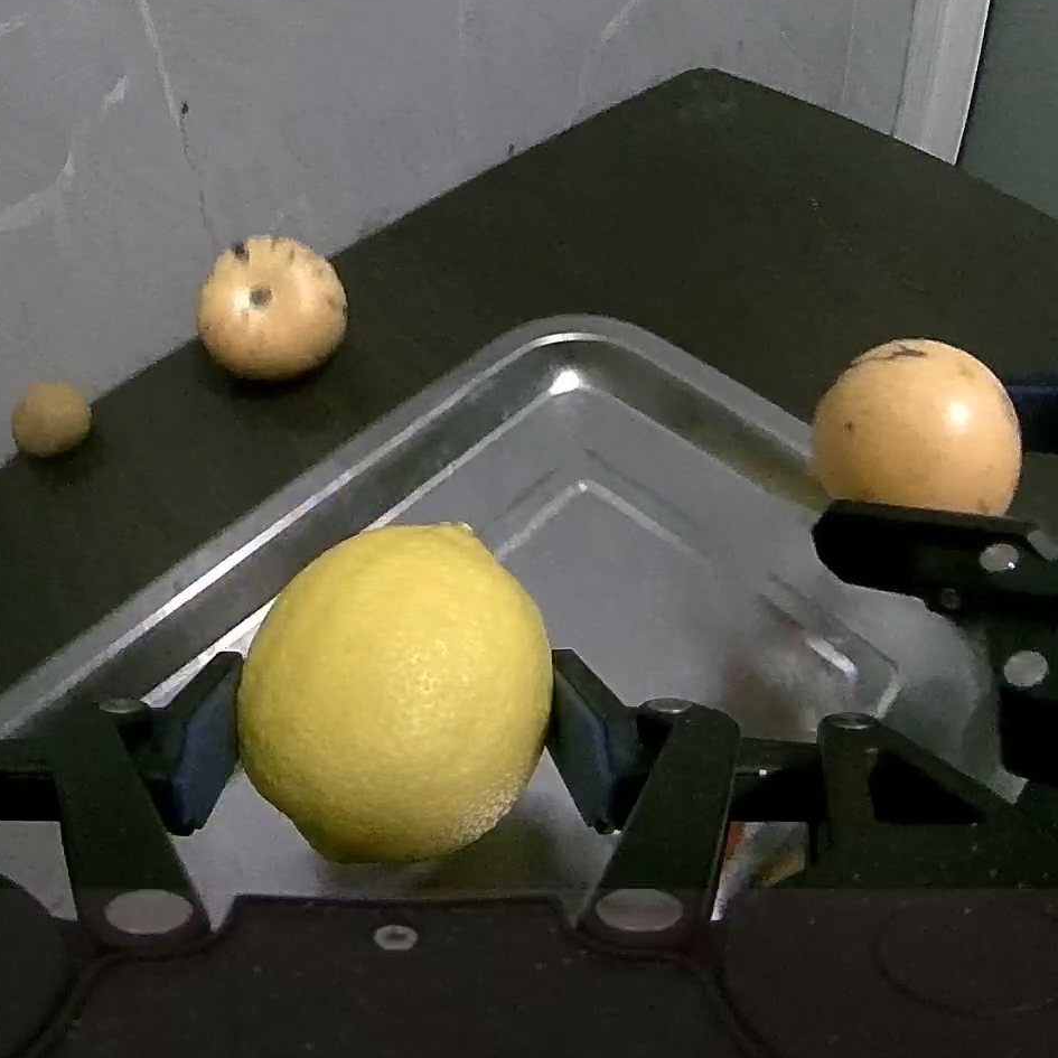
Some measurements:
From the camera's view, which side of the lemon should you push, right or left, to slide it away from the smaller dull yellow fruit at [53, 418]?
left

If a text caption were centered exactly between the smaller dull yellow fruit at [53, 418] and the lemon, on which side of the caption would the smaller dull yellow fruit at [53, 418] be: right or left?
left

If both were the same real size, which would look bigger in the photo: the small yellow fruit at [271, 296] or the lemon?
the lemon

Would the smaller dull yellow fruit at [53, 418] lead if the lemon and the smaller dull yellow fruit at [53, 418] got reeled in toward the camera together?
no

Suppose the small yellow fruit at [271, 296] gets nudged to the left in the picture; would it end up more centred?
no

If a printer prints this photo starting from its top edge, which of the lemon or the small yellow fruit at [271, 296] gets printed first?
the small yellow fruit

